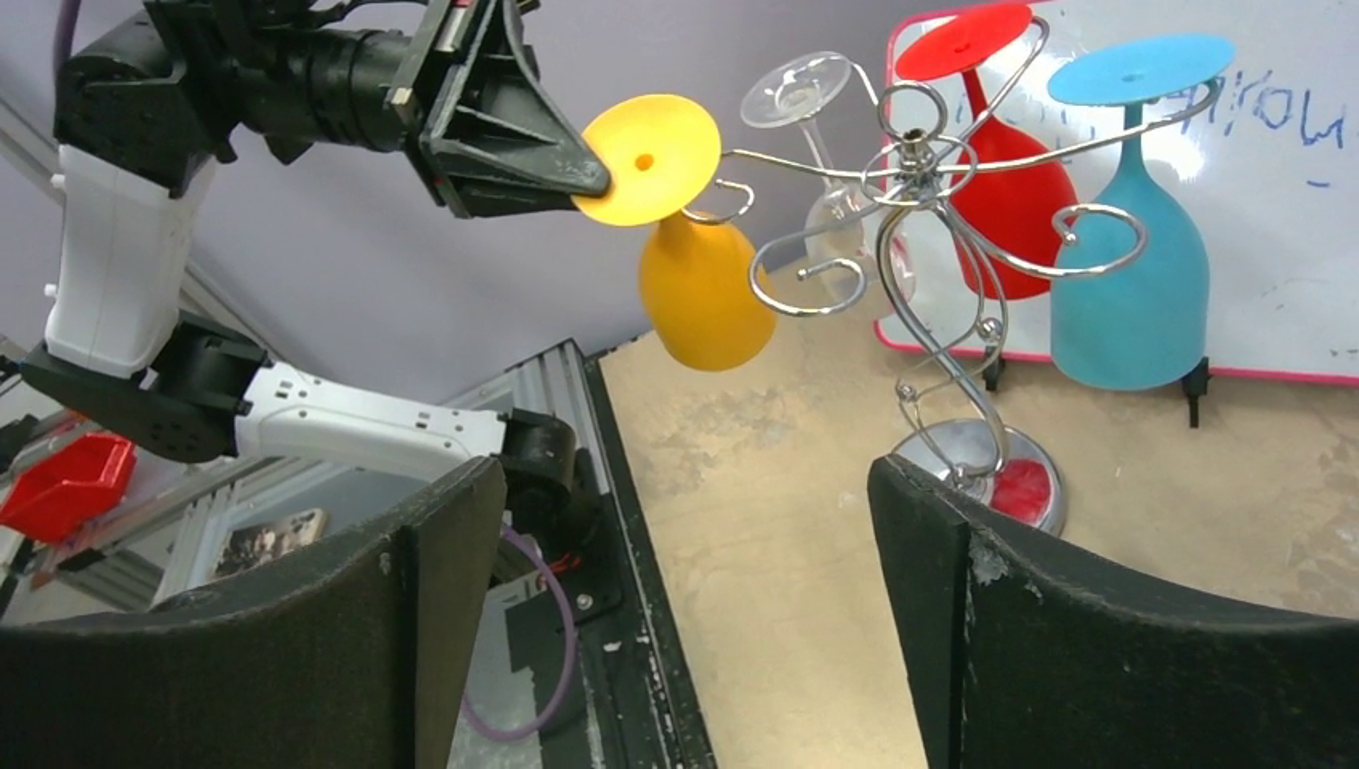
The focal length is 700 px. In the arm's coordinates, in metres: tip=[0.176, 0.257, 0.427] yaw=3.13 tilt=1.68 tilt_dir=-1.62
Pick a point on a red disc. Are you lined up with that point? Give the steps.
Red disc: at (965, 40)
Where the gripper would land if lowered vertically: below the picture
Error right in the picture ~ 0.139 m
Error up in the picture ~ 0.325 m
Picture right, in the arm's axes = (cos(yaw), sin(yaw)) = (cos(3.13), sin(3.13)) = (-1.000, 0.012)
Picture up, in the arm's axes = (-sin(yaw), cos(yaw)) = (-0.012, -1.000)
Move = error right * picture right + error up * picture up = 0.139 * (-1.000, 0.012) + 0.325 * (-0.012, -1.000) = (-0.143, -0.323) m
New position = tip + move = (0.176, 0.257) + (-0.143, -0.323) = (0.033, -0.066) m
Distance to move = sqrt((-0.143)**2 + (-0.323)**2) = 0.353 m
Lined up (within 0.02 m)? 0.353 >= 0.02, so no
